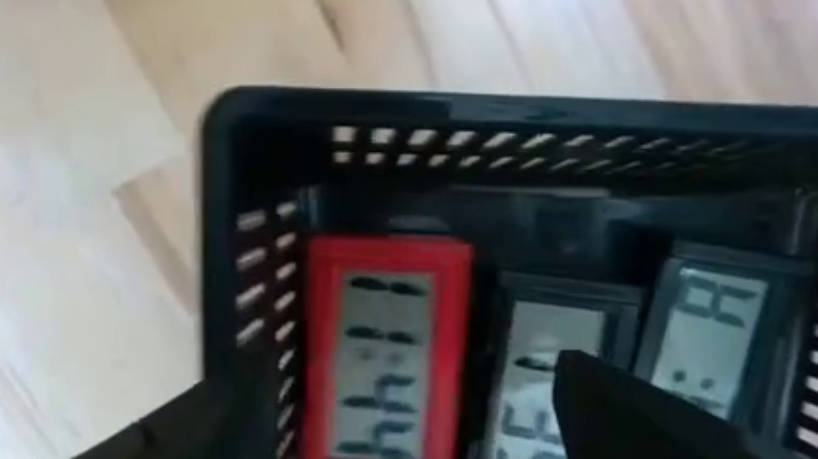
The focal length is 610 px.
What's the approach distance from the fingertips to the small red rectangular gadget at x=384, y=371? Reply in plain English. Roughly 0.025 m.
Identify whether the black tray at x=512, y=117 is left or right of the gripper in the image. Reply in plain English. right
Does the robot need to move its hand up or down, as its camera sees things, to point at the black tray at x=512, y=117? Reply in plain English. Camera frame says up.
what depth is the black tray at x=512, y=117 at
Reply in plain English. The camera is 0.093 m from the black tray at x=512, y=117.
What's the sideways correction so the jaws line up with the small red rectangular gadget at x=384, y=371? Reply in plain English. Best guess: 0.005 m left.
